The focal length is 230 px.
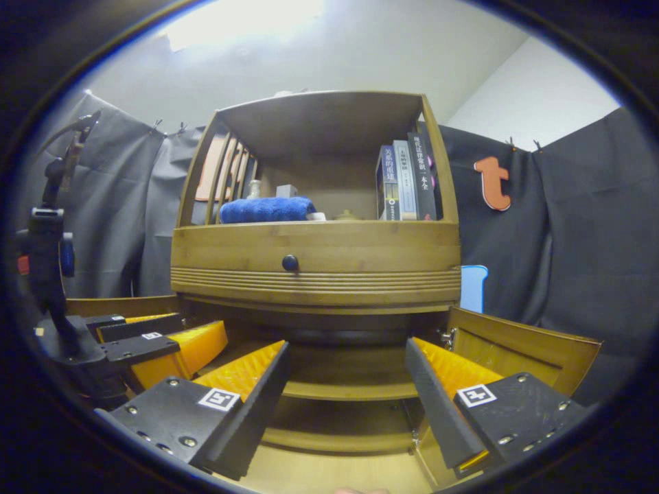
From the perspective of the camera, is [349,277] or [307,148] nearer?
[349,277]

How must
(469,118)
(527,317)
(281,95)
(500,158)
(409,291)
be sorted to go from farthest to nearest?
1. (469,118)
2. (500,158)
3. (527,317)
4. (281,95)
5. (409,291)

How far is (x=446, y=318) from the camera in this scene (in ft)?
0.978

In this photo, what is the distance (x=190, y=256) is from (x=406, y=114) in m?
0.620

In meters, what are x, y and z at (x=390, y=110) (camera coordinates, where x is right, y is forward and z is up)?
(0.150, 0.453, 0.404)

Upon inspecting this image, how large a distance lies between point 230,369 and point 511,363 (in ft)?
0.823

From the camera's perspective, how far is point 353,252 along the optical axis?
306 millimetres

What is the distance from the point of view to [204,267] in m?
0.325

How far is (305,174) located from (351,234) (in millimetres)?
476

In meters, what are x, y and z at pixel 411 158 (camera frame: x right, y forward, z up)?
(0.179, 0.430, 0.227)

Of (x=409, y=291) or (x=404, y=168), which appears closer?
(x=409, y=291)

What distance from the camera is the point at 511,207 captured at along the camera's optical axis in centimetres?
61.3

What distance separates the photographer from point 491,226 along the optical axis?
61.8 cm

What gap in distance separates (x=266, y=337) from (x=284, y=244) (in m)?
0.373

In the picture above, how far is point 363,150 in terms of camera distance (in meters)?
0.660

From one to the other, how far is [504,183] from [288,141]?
82.8 centimetres

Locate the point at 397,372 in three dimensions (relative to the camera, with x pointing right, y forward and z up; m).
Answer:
(0.138, 0.375, -0.298)

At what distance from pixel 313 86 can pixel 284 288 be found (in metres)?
1.899

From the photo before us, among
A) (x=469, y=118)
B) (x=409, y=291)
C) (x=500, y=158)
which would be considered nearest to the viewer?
(x=409, y=291)

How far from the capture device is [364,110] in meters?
0.464

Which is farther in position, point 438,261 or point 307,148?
point 307,148

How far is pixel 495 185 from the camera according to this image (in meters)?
0.638

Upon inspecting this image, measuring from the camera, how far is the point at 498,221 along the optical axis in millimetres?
616
